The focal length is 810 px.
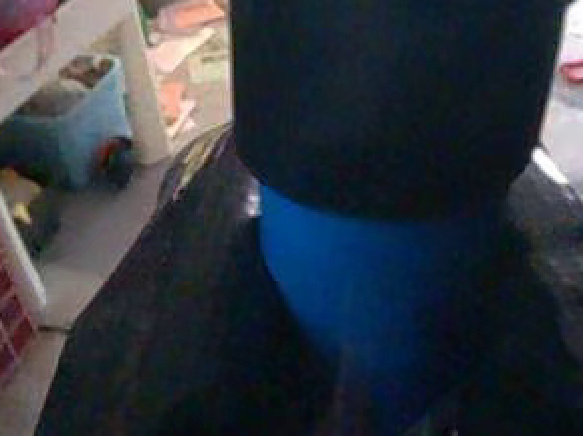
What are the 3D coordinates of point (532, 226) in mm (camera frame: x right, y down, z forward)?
(20, 1, 68)

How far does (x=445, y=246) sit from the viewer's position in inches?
2.40

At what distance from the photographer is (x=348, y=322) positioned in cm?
6.4

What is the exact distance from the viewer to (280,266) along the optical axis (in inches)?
2.54

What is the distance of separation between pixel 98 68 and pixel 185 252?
1.362 metres

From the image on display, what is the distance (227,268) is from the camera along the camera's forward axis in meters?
0.063

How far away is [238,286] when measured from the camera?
63 mm

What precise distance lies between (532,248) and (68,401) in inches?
1.48

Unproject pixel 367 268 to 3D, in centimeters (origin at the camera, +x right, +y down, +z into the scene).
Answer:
(0.6, 0.4, 6.1)

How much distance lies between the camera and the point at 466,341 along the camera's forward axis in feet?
0.222

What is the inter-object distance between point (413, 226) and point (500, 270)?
0.011 meters

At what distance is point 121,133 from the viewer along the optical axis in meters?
1.393

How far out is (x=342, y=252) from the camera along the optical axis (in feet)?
0.199

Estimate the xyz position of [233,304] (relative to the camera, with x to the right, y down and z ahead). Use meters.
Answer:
(-0.004, 0.006, 0.062)

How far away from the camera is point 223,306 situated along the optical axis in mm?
61
